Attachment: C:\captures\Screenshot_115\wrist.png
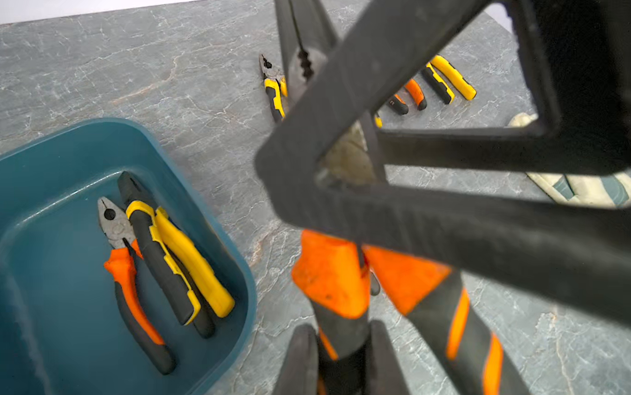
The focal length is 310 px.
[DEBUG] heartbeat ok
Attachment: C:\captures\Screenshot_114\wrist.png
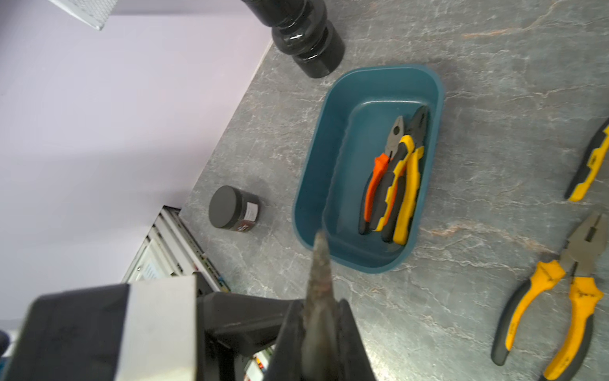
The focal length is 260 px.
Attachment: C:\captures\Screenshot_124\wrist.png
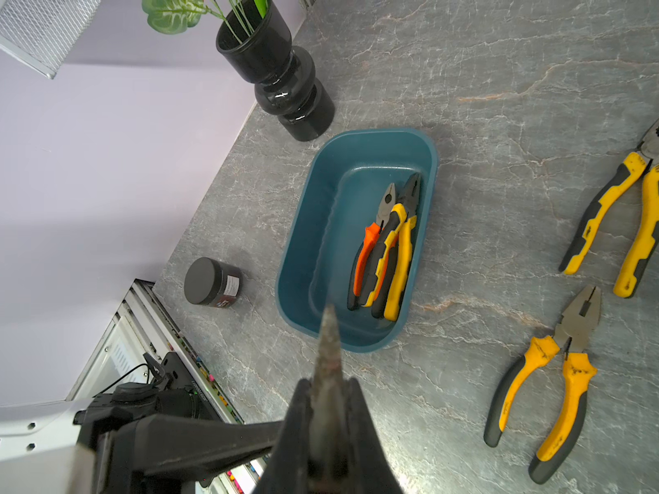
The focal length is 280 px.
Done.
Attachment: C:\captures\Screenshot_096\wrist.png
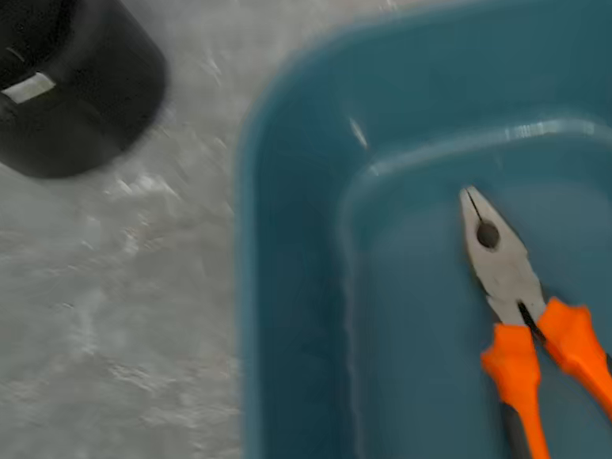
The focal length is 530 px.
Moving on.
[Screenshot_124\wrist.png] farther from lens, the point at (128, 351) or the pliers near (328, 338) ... point at (128, 351)
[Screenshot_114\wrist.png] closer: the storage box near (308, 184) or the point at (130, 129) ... storage box near (308, 184)
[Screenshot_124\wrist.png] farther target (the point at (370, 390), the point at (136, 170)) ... point at (136, 170)
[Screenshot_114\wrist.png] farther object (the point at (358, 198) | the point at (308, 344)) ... point at (358, 198)
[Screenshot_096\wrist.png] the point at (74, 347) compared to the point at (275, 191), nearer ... point at (275, 191)
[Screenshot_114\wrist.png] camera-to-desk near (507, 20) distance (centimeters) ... 32.9
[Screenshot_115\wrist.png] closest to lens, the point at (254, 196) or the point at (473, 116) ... point at (254, 196)
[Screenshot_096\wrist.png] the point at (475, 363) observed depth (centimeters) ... 19.8
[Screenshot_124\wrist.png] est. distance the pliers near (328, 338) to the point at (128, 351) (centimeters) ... 63.5
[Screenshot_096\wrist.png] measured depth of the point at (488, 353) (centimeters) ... 18.5
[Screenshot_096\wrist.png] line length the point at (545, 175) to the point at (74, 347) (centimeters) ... 21.9
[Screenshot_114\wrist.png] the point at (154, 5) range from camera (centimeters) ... 49.0
